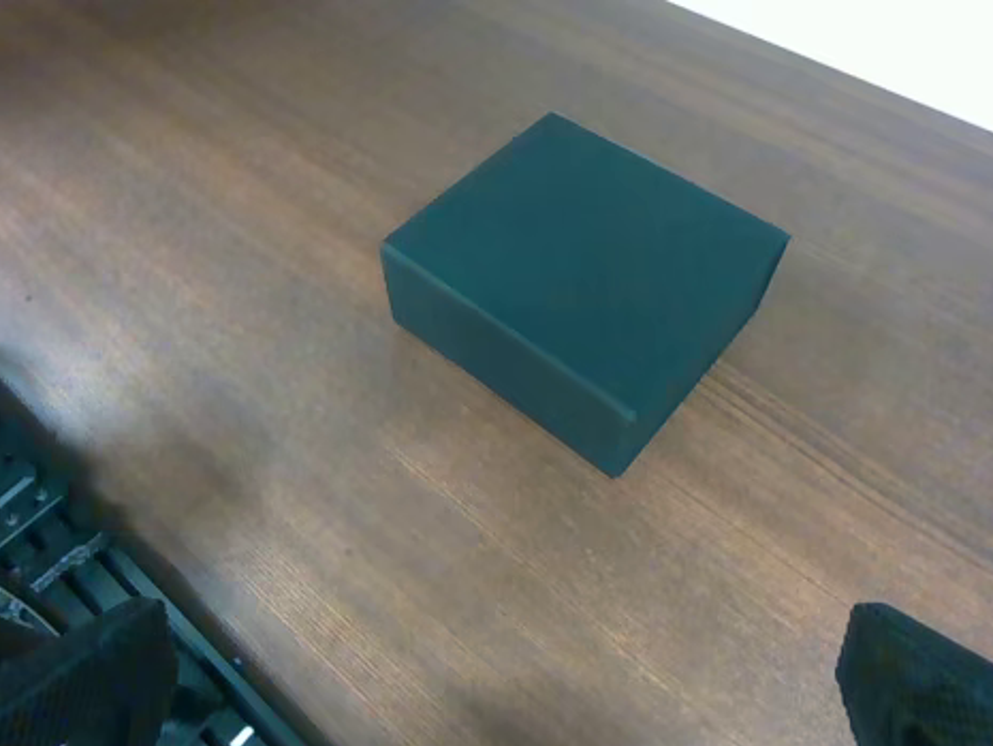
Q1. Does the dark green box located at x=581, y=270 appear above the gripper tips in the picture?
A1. Yes.

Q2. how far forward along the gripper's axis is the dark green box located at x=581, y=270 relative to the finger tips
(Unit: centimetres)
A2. 35.6 centimetres forward.

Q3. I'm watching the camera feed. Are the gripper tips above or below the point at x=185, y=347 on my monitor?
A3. In the picture, the gripper tips are below the point at x=185, y=347.

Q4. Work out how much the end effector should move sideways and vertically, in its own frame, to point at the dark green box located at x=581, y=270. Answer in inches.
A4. It's 1.8 inches to the right and 1.8 inches down.

